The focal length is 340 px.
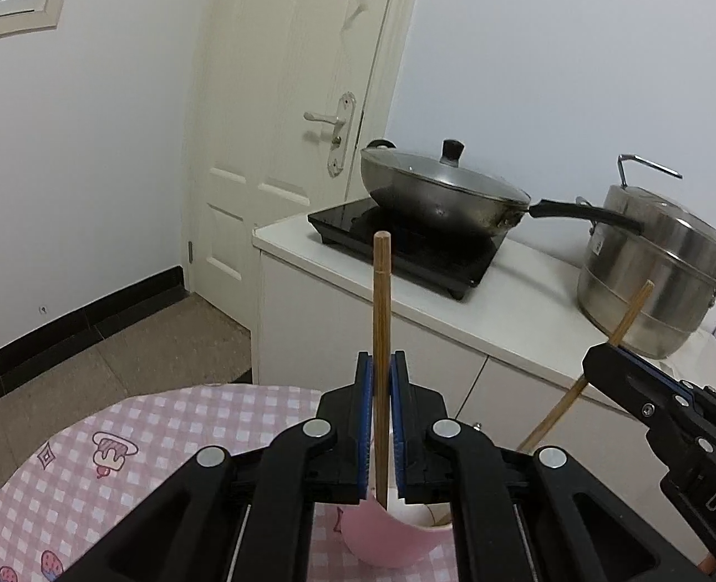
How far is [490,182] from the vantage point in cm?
58.1

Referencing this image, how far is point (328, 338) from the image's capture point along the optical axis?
52.2 cm

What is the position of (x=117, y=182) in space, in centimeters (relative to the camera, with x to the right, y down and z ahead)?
(-101.4, -43.2, 112.3)

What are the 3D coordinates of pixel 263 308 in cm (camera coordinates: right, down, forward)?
(-16.3, 3.1, 57.8)

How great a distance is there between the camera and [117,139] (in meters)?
1.032

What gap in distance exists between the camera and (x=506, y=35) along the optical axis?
595mm

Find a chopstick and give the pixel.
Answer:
(381, 323)

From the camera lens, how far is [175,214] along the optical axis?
1.456 m

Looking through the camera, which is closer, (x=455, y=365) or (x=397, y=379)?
(x=397, y=379)

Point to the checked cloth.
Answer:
[101, 484]

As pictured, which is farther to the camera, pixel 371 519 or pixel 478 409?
pixel 478 409

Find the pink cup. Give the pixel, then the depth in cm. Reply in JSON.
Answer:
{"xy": [387, 539], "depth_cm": 17.0}

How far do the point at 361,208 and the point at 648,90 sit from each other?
28.95 inches

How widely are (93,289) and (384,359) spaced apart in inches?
63.67

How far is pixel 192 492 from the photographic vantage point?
0.183ft

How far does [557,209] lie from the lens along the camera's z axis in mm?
417

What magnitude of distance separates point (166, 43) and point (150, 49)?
81mm

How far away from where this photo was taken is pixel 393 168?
48.9cm

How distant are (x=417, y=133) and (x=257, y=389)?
73.6cm

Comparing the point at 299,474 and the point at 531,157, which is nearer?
the point at 299,474
